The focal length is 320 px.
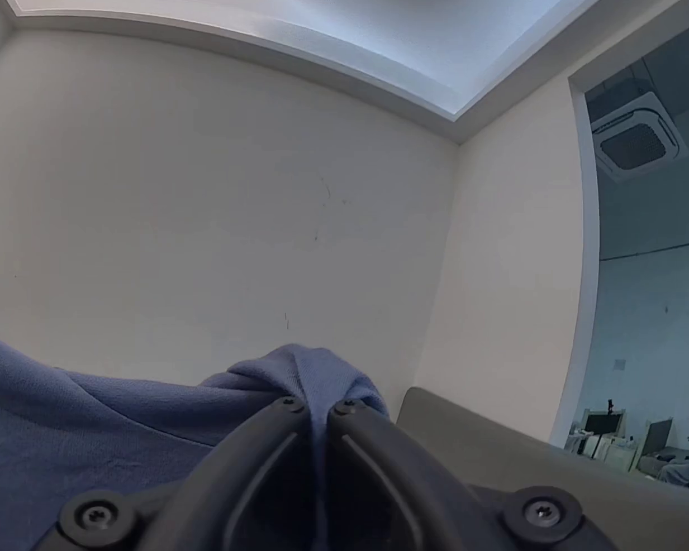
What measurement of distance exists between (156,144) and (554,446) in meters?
1.89

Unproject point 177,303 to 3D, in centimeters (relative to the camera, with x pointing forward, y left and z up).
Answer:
(122.7, 70.7, -13.1)

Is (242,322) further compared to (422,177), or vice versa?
(422,177)

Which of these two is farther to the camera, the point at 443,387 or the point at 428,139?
the point at 428,139

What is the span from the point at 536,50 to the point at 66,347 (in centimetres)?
240.8

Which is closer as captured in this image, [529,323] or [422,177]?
[529,323]

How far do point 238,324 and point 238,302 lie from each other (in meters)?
0.10

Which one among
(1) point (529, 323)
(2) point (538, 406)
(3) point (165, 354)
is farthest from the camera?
(3) point (165, 354)

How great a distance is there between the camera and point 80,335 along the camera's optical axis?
1077 mm

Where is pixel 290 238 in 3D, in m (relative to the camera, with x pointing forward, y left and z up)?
(1.392, 0.238, 0.166)

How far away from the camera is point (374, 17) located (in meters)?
1.30

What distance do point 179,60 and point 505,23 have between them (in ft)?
5.64

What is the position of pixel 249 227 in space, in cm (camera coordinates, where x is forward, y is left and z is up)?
(134.1, 41.6, 20.9)

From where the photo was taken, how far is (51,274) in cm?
104.2

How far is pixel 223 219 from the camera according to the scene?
130.8cm

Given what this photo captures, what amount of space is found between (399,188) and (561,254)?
88.6cm

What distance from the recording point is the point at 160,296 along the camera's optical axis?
3.955 ft

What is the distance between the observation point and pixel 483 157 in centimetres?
146.6

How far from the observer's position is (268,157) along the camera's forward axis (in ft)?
4.55

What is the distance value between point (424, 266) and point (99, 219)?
1.58 metres

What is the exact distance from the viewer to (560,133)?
970mm

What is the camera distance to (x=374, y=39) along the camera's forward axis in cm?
145.1

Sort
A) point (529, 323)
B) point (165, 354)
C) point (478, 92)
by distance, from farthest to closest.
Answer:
point (478, 92), point (165, 354), point (529, 323)
